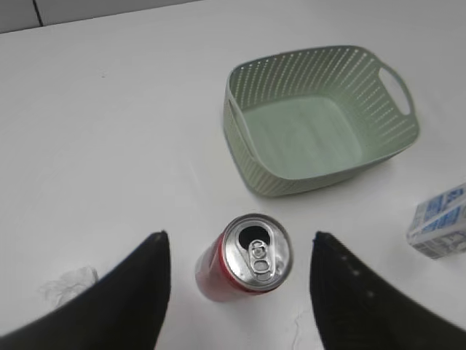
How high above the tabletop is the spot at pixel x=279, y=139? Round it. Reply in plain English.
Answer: Its height is 0 inches.
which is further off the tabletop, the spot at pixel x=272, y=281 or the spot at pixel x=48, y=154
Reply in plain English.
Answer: The spot at pixel x=272, y=281 is higher.
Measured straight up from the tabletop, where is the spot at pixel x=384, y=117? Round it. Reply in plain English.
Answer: It's 2 inches up.
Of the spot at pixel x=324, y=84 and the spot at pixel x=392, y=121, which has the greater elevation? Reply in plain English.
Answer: It's the spot at pixel x=392, y=121.
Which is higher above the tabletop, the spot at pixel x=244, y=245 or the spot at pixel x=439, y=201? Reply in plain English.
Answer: It's the spot at pixel x=244, y=245.
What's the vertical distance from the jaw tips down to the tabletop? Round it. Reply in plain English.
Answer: The tips are 11 inches up.
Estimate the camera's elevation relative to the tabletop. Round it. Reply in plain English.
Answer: The camera is at 15 inches.
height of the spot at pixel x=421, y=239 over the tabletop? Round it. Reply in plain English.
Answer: It's 1 inch up.
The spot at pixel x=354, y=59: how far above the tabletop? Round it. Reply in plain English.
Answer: Its height is 3 inches.
